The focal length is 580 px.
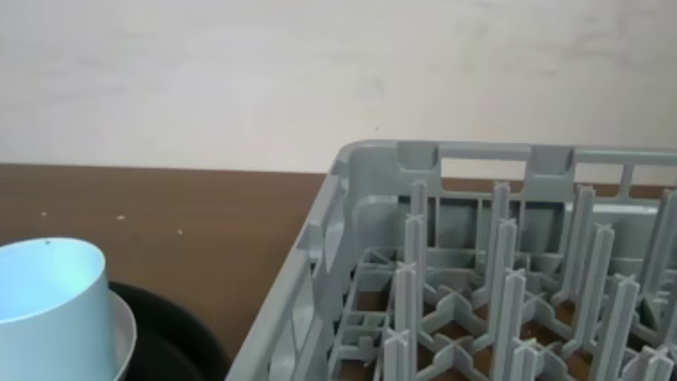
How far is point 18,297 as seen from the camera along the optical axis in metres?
0.31

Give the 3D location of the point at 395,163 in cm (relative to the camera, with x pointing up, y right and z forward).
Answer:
(1.9, 4.3, 43.5)

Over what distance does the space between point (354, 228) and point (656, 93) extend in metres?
0.34

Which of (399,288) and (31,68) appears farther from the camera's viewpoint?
(31,68)

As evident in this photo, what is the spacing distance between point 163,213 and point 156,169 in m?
0.12

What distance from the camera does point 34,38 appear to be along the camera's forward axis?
0.65 m

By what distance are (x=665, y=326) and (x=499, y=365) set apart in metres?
0.11

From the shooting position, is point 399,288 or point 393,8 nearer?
point 399,288

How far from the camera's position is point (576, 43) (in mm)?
548

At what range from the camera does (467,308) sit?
0.38 meters

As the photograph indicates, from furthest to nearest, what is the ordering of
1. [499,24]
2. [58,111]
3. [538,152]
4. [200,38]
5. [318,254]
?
[58,111], [200,38], [499,24], [538,152], [318,254]

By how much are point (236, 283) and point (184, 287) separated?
1.58 inches

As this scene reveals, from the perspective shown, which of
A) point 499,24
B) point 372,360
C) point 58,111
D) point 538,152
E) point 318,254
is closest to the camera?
point 318,254

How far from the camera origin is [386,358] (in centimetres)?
26.1

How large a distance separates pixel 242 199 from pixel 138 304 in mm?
202

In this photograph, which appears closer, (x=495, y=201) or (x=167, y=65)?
(x=495, y=201)

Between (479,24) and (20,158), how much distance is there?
54.4cm

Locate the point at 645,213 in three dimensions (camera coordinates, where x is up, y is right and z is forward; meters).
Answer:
(-0.017, 0.226, 0.410)

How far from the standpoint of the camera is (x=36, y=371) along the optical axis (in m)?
0.28

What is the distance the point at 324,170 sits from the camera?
0.65m

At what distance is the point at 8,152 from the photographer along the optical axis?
71.1 cm

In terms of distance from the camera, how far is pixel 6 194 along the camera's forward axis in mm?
636

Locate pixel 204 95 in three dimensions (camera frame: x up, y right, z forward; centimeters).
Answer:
(9.9, -14.0, 63.6)
